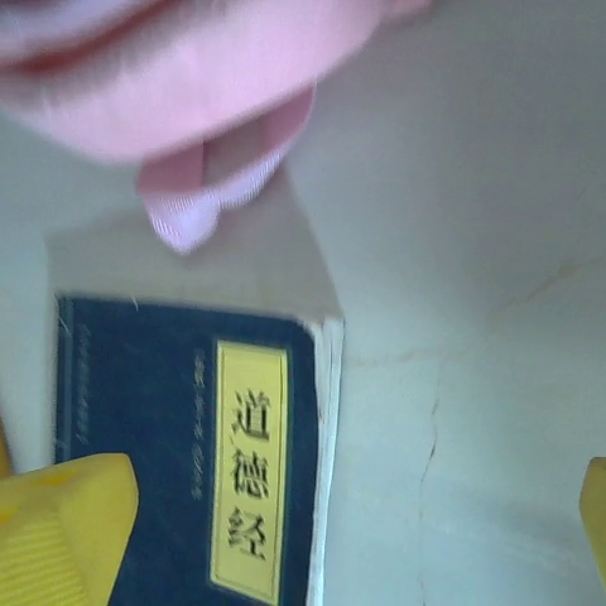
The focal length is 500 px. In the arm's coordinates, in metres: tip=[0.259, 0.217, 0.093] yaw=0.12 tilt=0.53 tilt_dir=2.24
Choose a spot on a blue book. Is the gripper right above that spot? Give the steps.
Blue book: at (178, 429)
Where the gripper would land: (427, 397)
Offset right in the image ≈ -0.094 m
Offset up in the image ≈ -0.017 m
Image right, in the arm's axes = (cos(yaw), sin(yaw)) = (cos(0.12), sin(0.12)) = (0.993, 0.120)
Image up, in the arm's axes = (-sin(yaw), cos(yaw)) = (-0.120, 0.993)
Move = offset right · image right + offset up · image up = -0.094 · (0.993, 0.120) + (-0.017) · (-0.120, 0.993) = (-0.091, -0.028) m
Target = tip + move = (0.259, 0.217) + (-0.091, -0.028) = (0.168, 0.189) m
Length of the move = √((-0.091)² + (-0.028)²) = 0.095 m
Lined up (within 0.02 m)? 0.095 ≥ 0.02, so no
